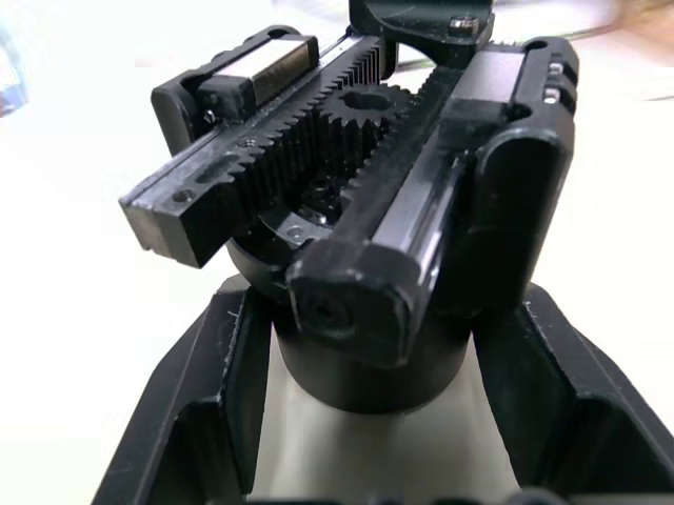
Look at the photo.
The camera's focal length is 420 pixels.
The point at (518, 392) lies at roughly 6.8 centimetres from the camera.
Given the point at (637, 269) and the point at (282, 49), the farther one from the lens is the point at (637, 269).
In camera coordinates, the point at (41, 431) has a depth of 9.4 centimetres.
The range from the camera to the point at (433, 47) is 7.3 centimetres.
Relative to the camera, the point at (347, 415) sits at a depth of 9.4 centimetres.
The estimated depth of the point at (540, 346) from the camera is 6.3 centimetres.
